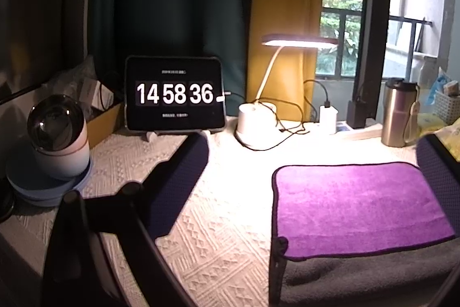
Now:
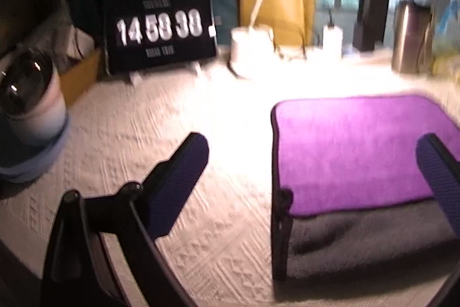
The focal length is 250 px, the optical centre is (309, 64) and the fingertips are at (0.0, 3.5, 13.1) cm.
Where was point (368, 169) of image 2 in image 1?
[351, 226]
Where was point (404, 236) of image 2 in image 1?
[377, 275]
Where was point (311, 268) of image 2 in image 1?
[300, 296]
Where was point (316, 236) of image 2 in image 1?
[305, 273]
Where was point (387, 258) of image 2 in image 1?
[361, 291]
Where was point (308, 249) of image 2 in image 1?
[298, 282]
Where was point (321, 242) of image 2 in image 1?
[309, 278]
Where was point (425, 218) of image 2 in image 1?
[396, 263]
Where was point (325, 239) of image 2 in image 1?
[312, 276]
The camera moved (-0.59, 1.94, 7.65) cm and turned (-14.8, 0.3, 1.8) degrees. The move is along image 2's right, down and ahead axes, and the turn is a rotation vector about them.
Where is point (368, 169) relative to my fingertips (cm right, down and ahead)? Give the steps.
Same point in image 1: (351, 226)
Lens distortion: too large to triangulate
Depth by eye: about 28.3 cm
Right of the camera: about 7.2 cm
Down from the camera: about 12.9 cm
Offset = (right, down, depth) - fingertips = (7.2, 12.9, 28.3) - (0.0, 3.5, 13.1) = (7.2, 9.4, 15.2) cm
Between the fingers? no
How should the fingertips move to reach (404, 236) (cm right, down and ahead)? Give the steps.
Same point in image 1: (377, 275)
Lens distortion: too large to triangulate
Depth by eye: about 18.4 cm
Right of the camera: about 9.0 cm
Down from the camera: about 16.2 cm
Offset = (right, down, depth) - fingertips = (9.0, 16.2, 18.4) - (0.0, 3.5, 13.1) = (9.0, 12.7, 5.3) cm
Between the fingers? no
